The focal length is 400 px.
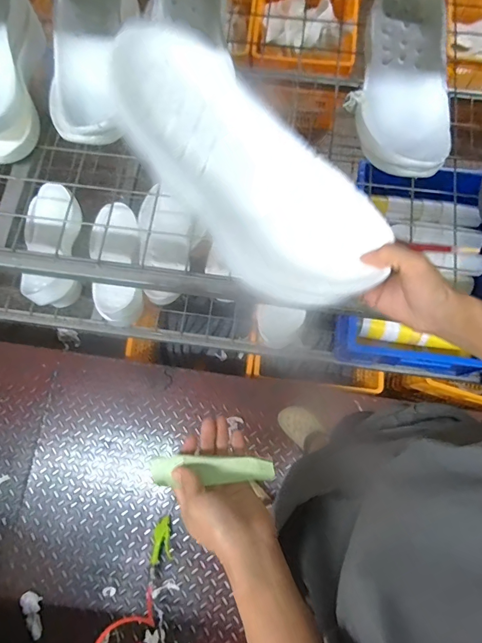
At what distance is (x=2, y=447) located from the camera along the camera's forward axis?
4.013 feet

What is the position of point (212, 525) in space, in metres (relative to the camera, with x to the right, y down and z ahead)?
(-0.024, 0.176, 0.341)

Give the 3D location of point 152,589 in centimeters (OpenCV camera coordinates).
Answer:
(-25.3, 76.8, 112.7)

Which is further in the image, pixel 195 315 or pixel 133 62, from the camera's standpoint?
pixel 195 315

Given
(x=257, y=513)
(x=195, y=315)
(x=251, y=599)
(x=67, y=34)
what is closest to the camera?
(x=251, y=599)

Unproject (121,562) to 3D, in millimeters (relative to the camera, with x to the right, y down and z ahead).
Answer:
(-353, 711, 1158)

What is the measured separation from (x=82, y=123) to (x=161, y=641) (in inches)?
50.61

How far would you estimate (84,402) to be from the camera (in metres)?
1.268

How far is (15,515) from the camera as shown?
1.167m

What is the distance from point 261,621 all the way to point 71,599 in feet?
3.579

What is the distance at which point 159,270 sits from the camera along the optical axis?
0.600 meters

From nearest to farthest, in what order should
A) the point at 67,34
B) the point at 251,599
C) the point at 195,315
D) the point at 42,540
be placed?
the point at 251,599
the point at 67,34
the point at 195,315
the point at 42,540

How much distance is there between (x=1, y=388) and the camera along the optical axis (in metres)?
1.264

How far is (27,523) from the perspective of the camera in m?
1.164

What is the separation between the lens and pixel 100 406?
1268mm

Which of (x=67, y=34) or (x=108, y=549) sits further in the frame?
(x=108, y=549)

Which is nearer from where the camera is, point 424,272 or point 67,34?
point 424,272

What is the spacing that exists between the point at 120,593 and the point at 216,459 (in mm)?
1013

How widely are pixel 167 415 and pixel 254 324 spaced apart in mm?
489

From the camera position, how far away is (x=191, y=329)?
3.326ft

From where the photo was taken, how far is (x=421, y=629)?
218mm

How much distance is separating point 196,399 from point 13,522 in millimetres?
644

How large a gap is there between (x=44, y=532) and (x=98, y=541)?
6.40 inches
